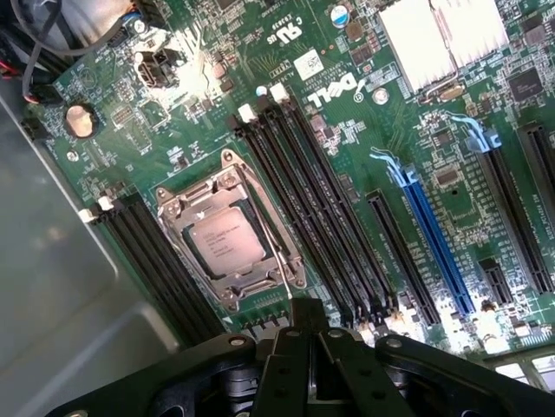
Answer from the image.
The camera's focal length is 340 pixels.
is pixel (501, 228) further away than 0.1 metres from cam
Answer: yes
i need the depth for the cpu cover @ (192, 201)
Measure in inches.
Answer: 8.6 inches
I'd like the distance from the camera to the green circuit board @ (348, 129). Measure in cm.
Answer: 18.8 centimetres
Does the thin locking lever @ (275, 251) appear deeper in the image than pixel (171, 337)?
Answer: no
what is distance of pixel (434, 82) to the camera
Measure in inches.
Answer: 6.7 inches
